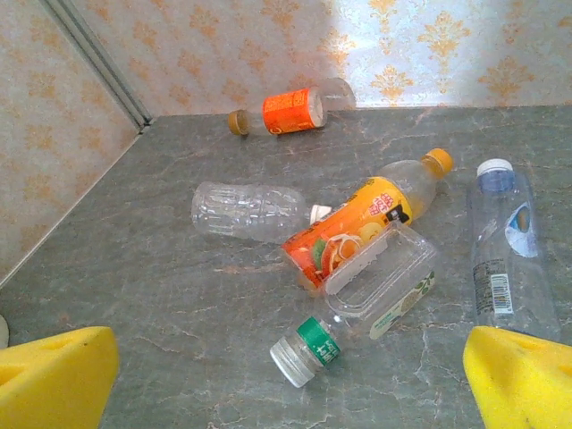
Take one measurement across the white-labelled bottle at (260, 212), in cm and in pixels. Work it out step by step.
True size ≈ 6.4 cm
Opposite edges: (258, 240), (263, 185)
Apparent size = √((263 − 258)² + (240 − 185)²) = 55 px
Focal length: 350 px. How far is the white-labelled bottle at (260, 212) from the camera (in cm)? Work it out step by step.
Depth = focal length × true size / apparent size = 350 × 6.4 / 55 = 40.7 cm
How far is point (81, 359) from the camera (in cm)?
7.7
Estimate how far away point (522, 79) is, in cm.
42.5
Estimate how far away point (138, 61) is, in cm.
68.0
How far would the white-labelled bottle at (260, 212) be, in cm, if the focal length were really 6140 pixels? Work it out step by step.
Depth = focal length × true size / apparent size = 6140 × 6.4 / 55 = 714.5 cm
